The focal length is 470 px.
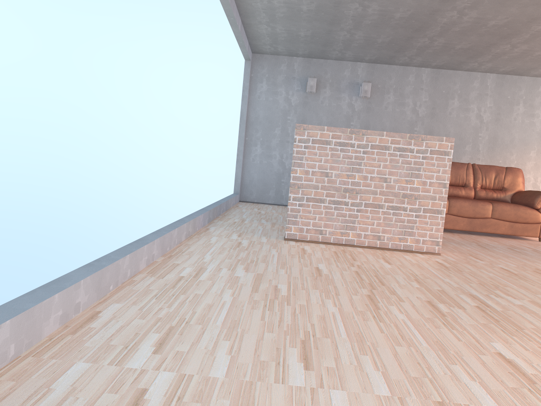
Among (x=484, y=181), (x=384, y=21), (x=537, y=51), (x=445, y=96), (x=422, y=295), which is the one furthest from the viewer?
(x=445, y=96)

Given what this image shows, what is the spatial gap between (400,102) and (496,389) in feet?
22.0

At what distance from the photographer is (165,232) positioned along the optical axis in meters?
3.27

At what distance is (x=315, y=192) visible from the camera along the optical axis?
4.23 meters

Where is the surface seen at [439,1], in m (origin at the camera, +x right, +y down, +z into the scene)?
(1.71, -2.04, 4.74)

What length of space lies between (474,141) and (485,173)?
1152 millimetres

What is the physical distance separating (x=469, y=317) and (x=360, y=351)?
0.88 m

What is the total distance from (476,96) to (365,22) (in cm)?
303

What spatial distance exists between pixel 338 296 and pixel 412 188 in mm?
1992

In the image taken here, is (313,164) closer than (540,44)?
Yes

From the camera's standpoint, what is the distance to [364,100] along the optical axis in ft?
25.4

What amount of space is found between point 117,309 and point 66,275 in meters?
0.25

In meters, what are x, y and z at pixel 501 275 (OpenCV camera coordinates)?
(1.75, 0.55, 3.56)

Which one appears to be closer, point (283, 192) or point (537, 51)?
point (537, 51)

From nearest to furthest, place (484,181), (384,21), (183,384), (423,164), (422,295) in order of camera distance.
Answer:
(183,384), (422,295), (423,164), (384,21), (484,181)

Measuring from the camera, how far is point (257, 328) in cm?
193

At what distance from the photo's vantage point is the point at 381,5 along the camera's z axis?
501cm

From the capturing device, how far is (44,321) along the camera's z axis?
63.9 inches

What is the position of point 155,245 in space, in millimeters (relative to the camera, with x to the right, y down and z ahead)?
(-726, 268, 2947)

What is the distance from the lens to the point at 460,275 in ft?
11.2

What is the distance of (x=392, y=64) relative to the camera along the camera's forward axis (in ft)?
24.9

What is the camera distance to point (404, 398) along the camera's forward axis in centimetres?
144

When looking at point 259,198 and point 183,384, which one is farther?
point 259,198
